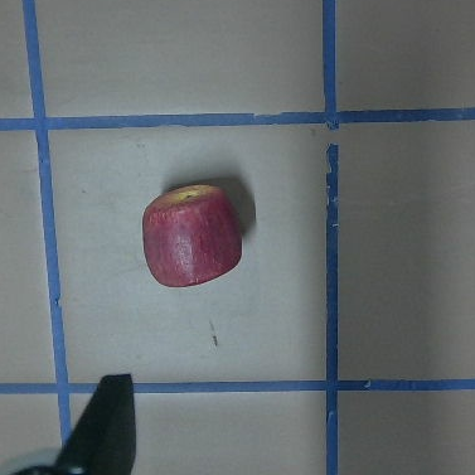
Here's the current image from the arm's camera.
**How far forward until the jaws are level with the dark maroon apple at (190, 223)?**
10.2 in.

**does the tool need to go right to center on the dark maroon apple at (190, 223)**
No.

